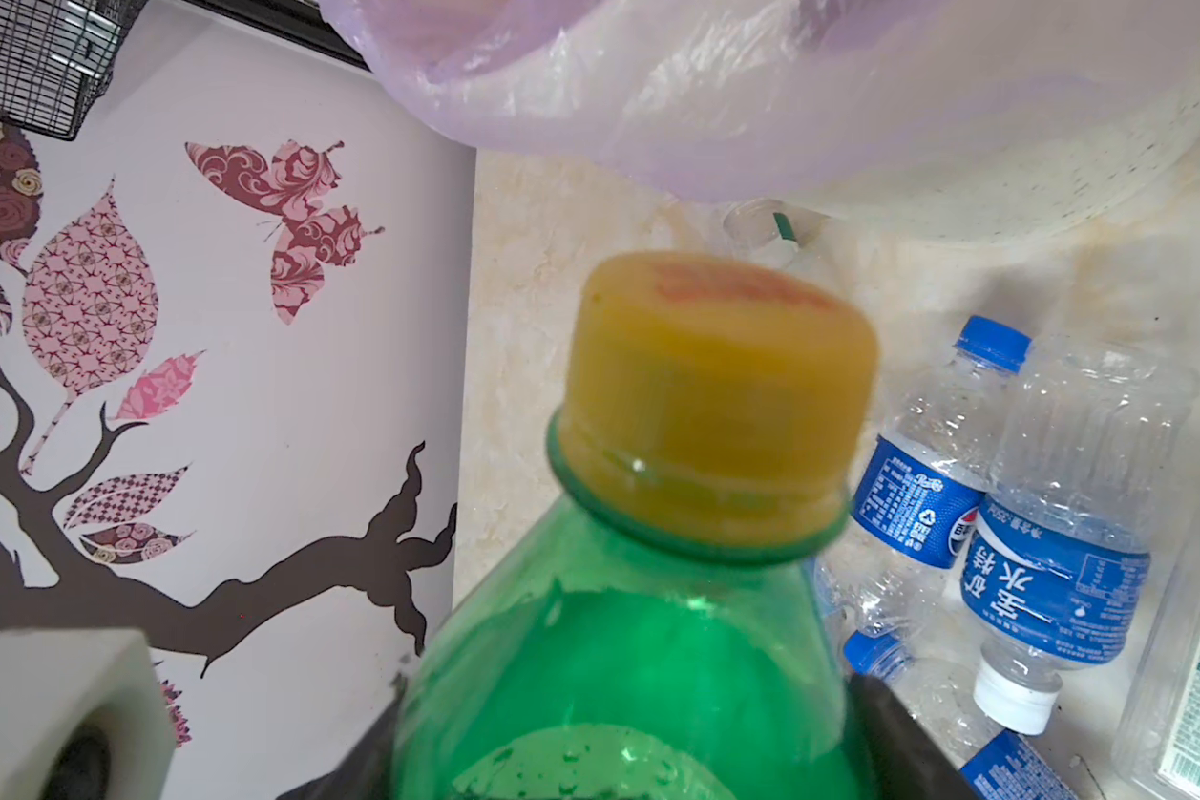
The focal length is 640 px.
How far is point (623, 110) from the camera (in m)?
0.13
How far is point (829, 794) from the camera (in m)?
0.07
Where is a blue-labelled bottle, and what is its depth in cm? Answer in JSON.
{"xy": [935, 500], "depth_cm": 30.3}
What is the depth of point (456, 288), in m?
0.79
